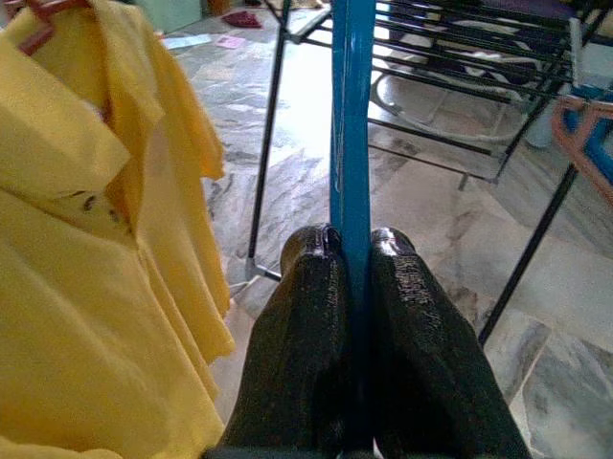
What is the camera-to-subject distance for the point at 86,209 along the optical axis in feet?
0.908

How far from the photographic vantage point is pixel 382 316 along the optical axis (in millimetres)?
69

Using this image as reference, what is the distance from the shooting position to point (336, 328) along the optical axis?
0.201ft

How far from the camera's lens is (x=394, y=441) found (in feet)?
0.210

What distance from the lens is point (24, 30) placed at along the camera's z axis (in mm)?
258

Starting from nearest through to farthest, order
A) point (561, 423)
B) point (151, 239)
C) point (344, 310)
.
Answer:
1. point (344, 310)
2. point (151, 239)
3. point (561, 423)

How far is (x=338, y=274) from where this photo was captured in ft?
0.227

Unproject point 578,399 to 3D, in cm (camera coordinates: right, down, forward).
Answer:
(57.9, 37.2, 82.9)

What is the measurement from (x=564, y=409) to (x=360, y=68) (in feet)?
3.263

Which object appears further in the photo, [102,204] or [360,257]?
[102,204]

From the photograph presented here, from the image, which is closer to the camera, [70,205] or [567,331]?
[70,205]

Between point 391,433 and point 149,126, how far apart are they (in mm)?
306

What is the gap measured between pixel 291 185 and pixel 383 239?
1.150 m

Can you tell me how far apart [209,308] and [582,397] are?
836mm

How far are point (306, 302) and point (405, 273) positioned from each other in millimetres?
20

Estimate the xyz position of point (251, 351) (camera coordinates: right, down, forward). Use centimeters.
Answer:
(-0.8, 2.0, 6.1)

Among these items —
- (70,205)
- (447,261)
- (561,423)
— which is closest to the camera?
(70,205)

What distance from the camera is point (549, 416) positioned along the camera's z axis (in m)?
0.804

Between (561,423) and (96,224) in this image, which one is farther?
(561,423)

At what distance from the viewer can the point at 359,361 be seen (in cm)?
7.1

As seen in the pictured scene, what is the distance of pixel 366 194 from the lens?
86 millimetres

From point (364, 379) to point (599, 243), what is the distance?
1.327 metres

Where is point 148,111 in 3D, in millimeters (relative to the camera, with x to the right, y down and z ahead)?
(-123, -89, 308)
